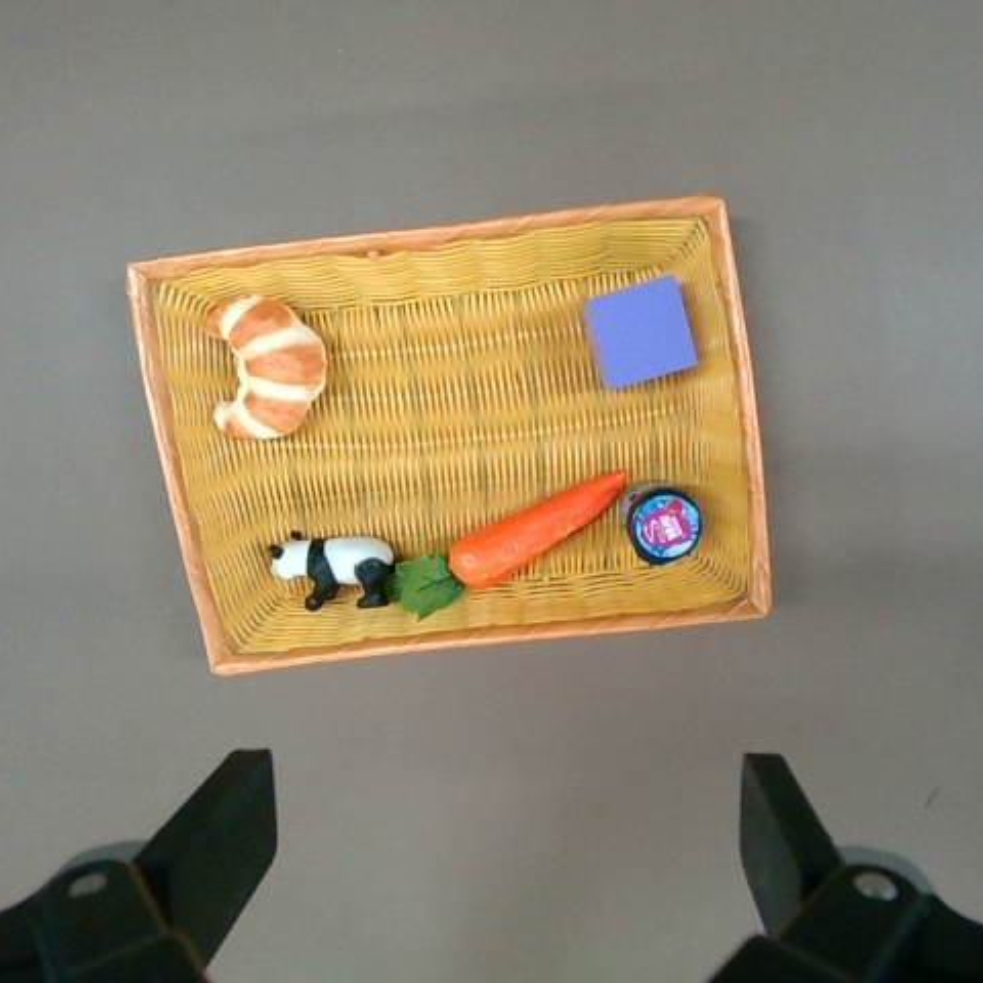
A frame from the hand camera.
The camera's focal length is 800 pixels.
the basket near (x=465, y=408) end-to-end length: 39.6 cm
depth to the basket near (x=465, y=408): 58.4 cm
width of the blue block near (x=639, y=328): 6.4 cm
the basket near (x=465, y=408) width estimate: 27.8 cm
